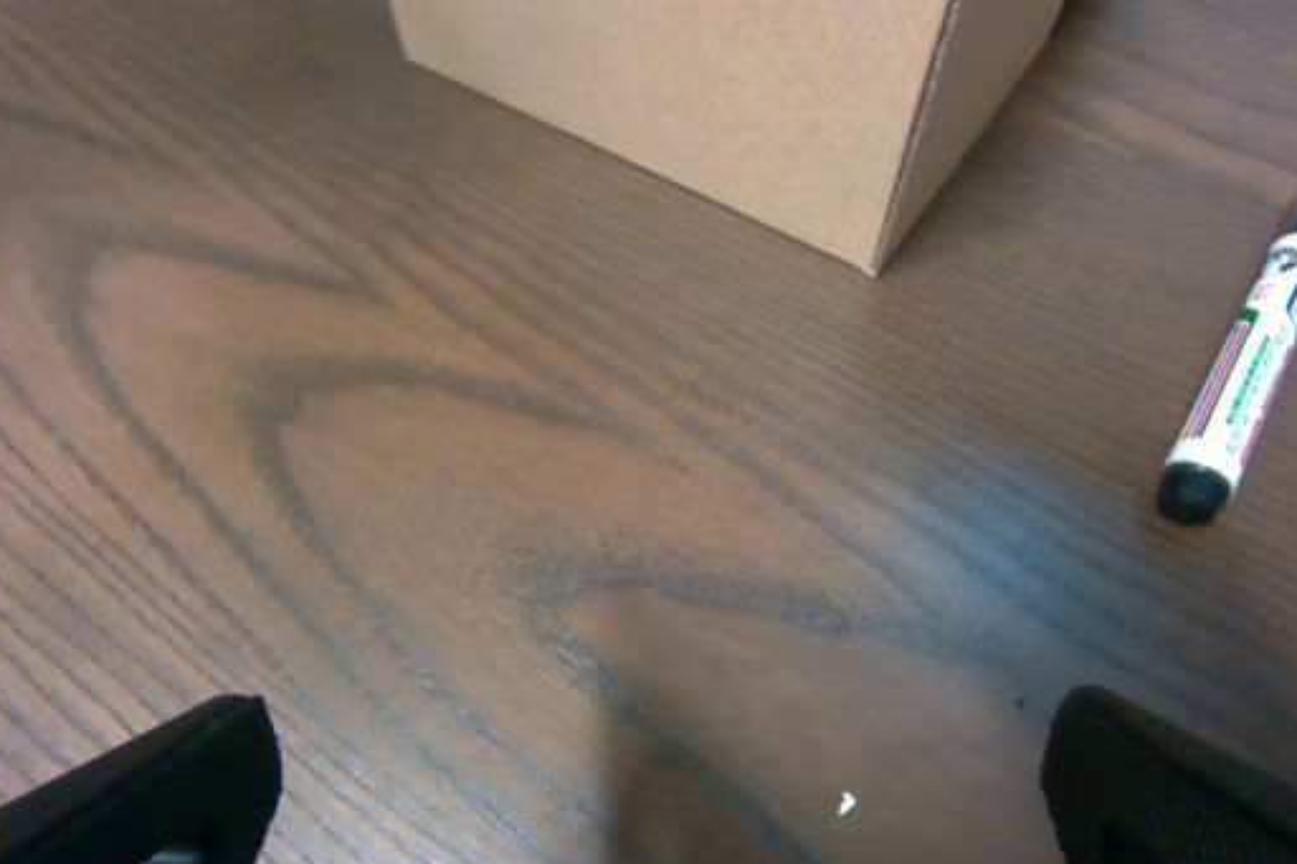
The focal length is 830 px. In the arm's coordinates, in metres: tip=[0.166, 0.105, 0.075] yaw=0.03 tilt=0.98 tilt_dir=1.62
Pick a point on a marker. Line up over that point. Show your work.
Marker: pixel (1202, 477)
Going straight down, the gripper lands at: (665, 842)
Offset right in the image ~ 0.126 m
Offset up in the image ~ 0.076 m
Image right, in the arm's axes = (cos(yaw), sin(yaw)) = (cos(0.03), sin(0.03)) = (1.000, 0.030)
Image up, in the arm's axes = (-sin(yaw), cos(yaw)) = (-0.030, 1.000)
Move = offset right * image right + offset up * image up = 0.126 * (1.000, 0.030) + 0.076 * (-0.030, 1.000) = (0.124, 0.080) m
New position = tip + move = (0.166, 0.105) + (0.124, 0.080) = (0.290, 0.185) m
Distance to move = sqrt(0.124**2 + 0.080**2) = 0.148 m
Lined up to begin with (within 0.02 m)? 0.148 >= 0.02, so no
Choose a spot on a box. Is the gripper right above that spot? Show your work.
Box: pixel (801, 105)
Going straight down, the gripper lands at: (665, 842)
Offset right in the image ~ 0.036 m
Offset up in the image ~ 0.166 m
Image right, in the arm's axes = (cos(yaw), sin(yaw)) = (cos(0.03), sin(0.03)) = (1.000, 0.030)
Image up, in the arm's axes = (-sin(yaw), cos(yaw)) = (-0.030, 1.000)
Move = offset right * image right + offset up * image up = 0.036 * (1.000, 0.030) + 0.166 * (-0.030, 1.000) = (0.031, 0.167) m
New position = tip + move = (0.166, 0.105) + (0.031, 0.167) = (0.197, 0.272) m
Distance to move = sqrt(0.031**2 + 0.167**2) = 0.170 m
Lined up (within 0.02 m)? 0.170 >= 0.02, so no
